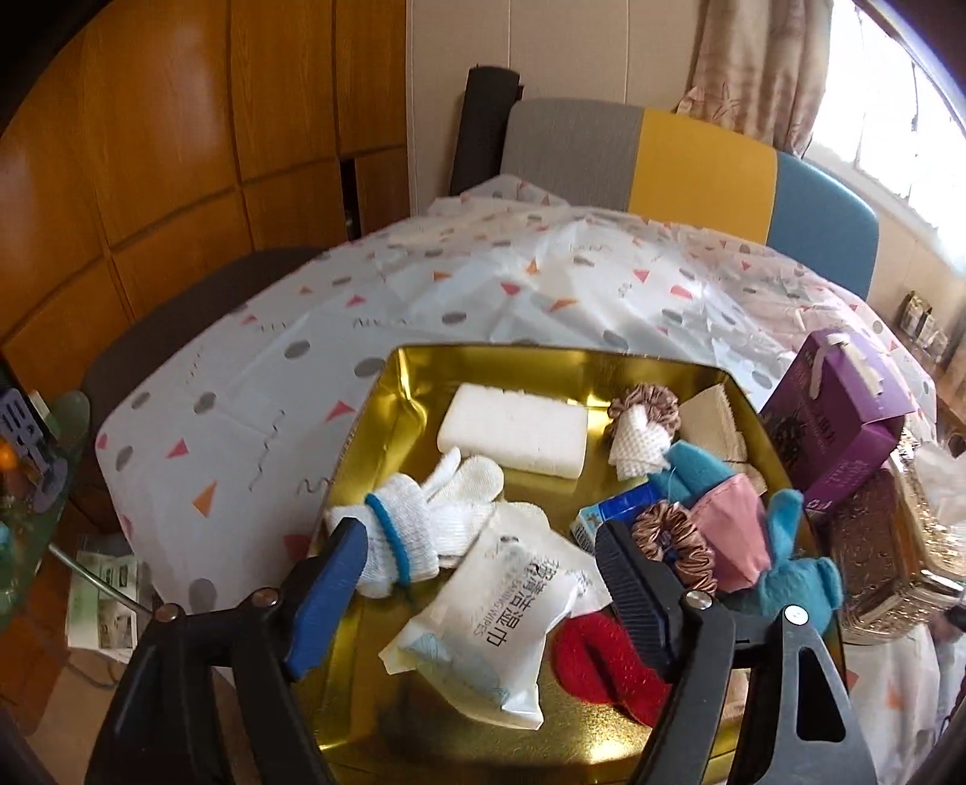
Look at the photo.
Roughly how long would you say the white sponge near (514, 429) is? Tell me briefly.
close to 9.7 cm
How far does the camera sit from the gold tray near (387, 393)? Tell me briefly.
26.4 cm, roughly.
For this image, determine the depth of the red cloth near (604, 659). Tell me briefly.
Roughly 14.6 cm from the viewpoint.
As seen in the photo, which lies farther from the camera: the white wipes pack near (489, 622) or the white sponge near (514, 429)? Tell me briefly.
It would be the white sponge.
